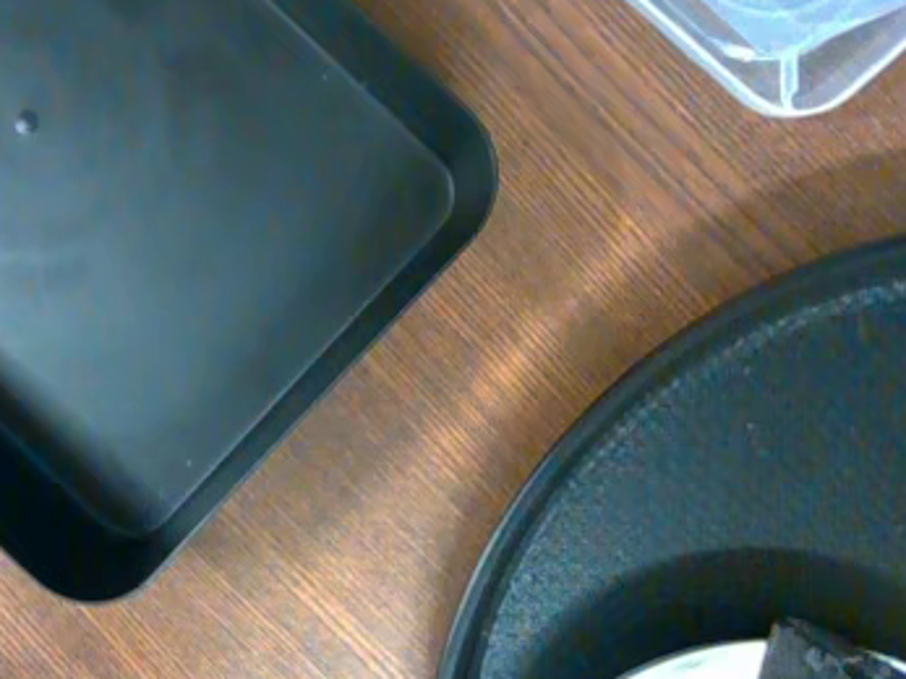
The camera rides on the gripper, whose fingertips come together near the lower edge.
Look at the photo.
Looking at the image, how far left or right of the fingertips is the shallow black tray at (x=836, y=468) in centimeters? Format: JSON Count left as positive. -> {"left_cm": -15.6}
How much more forward travel do the fingers need to be level with the shallow black tray at (x=836, y=468) in centimeters? Format: JSON -> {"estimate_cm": 16.0}
